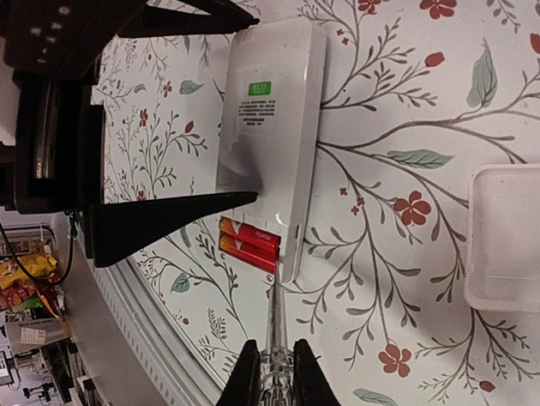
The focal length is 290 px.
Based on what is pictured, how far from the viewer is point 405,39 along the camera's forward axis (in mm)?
110

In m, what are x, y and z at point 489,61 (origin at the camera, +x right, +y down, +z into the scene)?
(0.091, -0.058, 0.087)

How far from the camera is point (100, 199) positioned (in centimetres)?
12.5

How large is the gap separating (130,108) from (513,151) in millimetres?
320

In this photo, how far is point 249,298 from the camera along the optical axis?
0.17 m

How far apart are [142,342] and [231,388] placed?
0.28 metres

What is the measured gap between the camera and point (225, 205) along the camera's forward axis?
0.408 ft

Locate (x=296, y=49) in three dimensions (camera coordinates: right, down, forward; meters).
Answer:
(0.012, -0.074, 0.128)

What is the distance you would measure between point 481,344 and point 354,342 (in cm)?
6.3

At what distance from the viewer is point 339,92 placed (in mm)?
133

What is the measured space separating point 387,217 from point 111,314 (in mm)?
376

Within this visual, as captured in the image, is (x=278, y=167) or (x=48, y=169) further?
(x=278, y=167)

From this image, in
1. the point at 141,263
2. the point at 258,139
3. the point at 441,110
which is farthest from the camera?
the point at 141,263

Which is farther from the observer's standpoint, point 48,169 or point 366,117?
point 366,117

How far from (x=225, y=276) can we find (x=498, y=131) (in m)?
0.17

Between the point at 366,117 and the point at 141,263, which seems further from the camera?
the point at 141,263

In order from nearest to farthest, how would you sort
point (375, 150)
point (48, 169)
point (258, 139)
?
point (48, 169) → point (375, 150) → point (258, 139)

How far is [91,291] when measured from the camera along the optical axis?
392 mm

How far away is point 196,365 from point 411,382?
17.7 centimetres

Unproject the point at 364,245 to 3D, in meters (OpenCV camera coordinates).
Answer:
(0.043, 0.019, 0.129)

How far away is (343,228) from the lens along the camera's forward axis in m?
0.14

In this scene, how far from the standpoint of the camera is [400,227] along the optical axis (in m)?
0.12

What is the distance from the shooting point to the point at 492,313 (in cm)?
9.1
